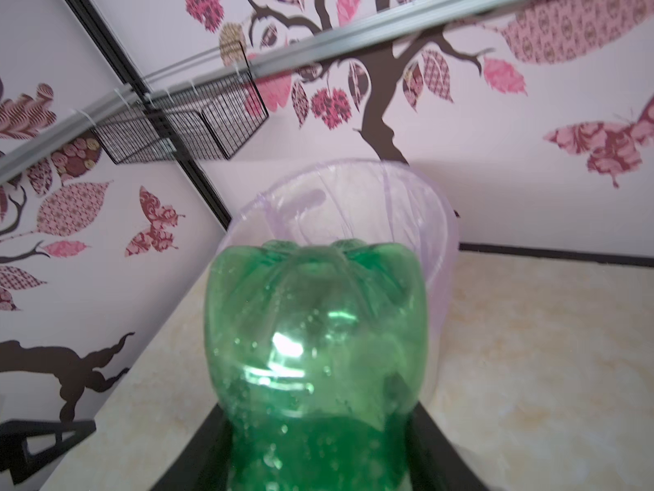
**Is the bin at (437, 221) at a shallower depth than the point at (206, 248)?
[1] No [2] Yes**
[2]

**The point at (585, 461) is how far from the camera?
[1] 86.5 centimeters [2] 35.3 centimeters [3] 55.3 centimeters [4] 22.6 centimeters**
[2]

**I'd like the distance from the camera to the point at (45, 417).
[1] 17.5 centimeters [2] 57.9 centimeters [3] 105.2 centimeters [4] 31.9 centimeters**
[2]

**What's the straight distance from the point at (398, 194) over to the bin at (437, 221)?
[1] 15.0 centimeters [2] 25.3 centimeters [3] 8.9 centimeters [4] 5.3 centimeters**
[3]

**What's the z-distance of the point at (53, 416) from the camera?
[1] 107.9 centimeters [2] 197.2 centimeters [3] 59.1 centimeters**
[3]

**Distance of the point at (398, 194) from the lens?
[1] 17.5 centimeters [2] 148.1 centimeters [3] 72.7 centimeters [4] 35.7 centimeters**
[4]

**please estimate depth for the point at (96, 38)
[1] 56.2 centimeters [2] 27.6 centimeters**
[1]

